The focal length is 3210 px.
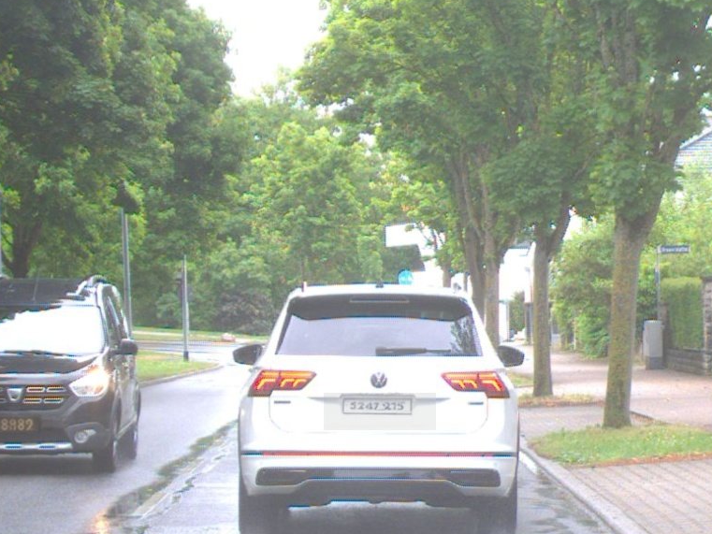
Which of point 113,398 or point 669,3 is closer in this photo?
point 113,398

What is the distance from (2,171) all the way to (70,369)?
24.1 meters

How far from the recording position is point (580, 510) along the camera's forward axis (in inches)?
916

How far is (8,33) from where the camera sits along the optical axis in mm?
40863

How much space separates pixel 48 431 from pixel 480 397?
10.6m

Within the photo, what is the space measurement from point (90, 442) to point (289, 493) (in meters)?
10.1

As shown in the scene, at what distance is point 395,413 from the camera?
19610 mm

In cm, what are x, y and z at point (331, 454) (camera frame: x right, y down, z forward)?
(-15, 114, 1953)

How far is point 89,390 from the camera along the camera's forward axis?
96.8 ft

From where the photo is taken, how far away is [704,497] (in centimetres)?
2343

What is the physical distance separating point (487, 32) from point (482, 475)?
3105 centimetres

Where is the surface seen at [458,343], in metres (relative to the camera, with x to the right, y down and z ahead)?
(0.63, 0.47, 19.58)

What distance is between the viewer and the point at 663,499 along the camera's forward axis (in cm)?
2355

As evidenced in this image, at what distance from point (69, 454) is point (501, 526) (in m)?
10.2

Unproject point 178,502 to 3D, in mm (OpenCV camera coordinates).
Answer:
(-1328, 1750, 23987)

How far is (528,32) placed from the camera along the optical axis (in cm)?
4927

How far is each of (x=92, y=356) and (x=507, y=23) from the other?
23414 millimetres

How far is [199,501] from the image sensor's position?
2428cm

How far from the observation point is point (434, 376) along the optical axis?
1959cm
